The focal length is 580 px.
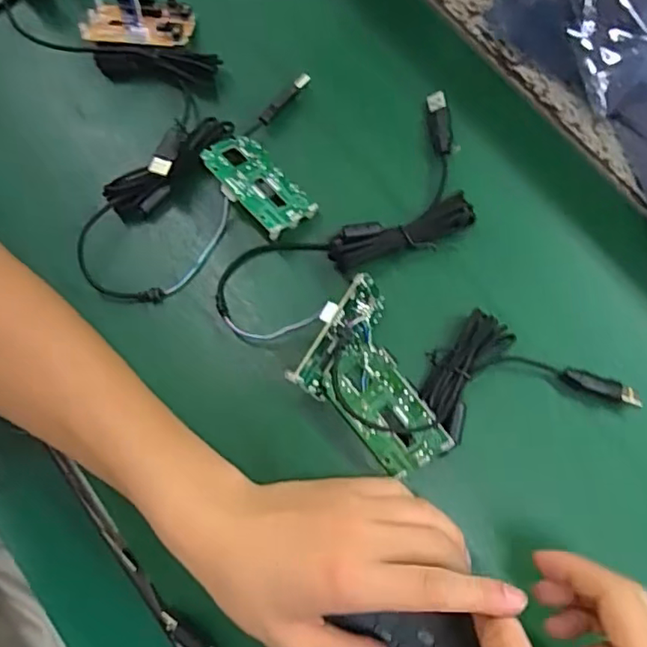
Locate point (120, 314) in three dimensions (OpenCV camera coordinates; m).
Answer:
(-0.142, -0.006, 0.402)

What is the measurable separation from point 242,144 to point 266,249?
0.08m

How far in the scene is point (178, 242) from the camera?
1.336 ft

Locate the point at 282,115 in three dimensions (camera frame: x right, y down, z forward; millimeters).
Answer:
(-30, -153, 425)

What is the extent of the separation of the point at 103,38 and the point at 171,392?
0.910 ft

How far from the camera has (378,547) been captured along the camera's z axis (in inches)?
11.87

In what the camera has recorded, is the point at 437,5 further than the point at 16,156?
No

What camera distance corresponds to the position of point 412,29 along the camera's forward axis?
0.45m

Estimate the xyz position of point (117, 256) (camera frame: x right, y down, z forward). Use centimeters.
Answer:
(-14.5, -4.7, 40.6)

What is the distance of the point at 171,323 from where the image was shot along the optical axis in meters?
0.40

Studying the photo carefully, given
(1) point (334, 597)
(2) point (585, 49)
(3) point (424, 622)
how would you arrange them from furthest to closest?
(2) point (585, 49) → (3) point (424, 622) → (1) point (334, 597)

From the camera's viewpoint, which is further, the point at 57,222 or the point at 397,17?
the point at 57,222

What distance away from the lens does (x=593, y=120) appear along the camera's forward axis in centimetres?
41.2

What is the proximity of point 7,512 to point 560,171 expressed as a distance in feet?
1.42

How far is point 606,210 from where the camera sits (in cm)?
39.6

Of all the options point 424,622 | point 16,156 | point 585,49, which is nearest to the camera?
point 424,622

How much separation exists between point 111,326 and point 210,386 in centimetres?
8.2

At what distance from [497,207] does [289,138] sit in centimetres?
15.9

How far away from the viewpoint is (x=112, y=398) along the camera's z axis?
0.33 m

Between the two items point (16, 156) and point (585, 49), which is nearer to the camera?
point (585, 49)

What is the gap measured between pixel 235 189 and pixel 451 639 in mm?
309

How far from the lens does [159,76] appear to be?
0.44m

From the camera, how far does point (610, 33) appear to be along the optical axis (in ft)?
1.28
